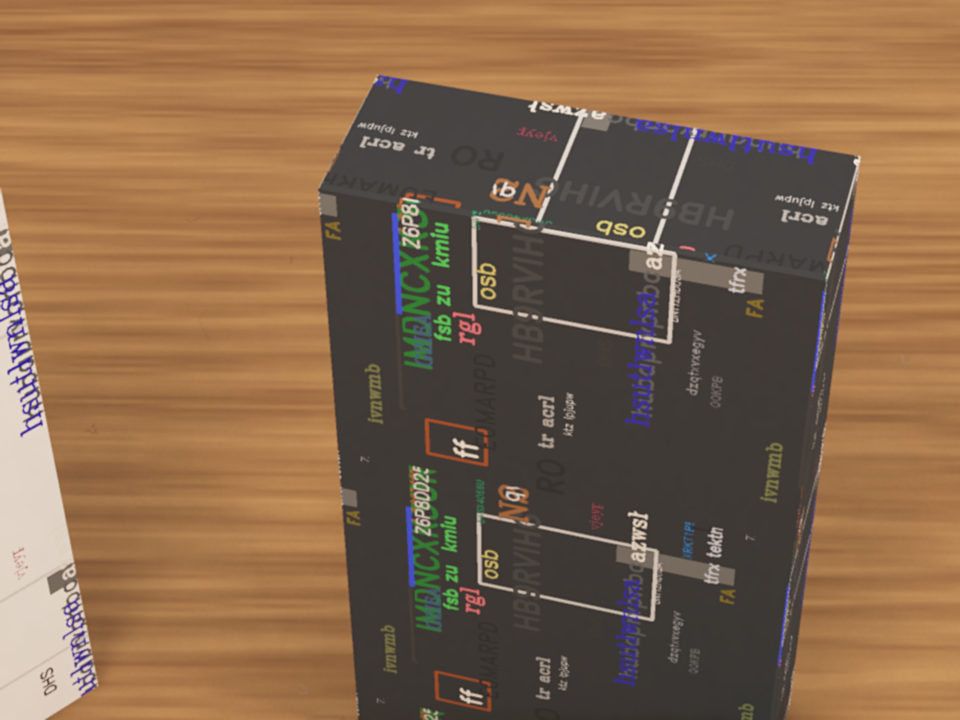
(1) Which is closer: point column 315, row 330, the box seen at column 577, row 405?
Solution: box seen at column 577, row 405
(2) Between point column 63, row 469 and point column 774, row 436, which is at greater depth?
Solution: point column 63, row 469
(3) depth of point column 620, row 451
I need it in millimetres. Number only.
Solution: 456
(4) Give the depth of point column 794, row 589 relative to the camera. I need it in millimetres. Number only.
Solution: 487
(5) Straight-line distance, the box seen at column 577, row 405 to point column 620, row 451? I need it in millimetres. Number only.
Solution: 13
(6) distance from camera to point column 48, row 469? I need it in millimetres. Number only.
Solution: 503
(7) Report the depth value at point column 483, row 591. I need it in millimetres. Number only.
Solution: 497
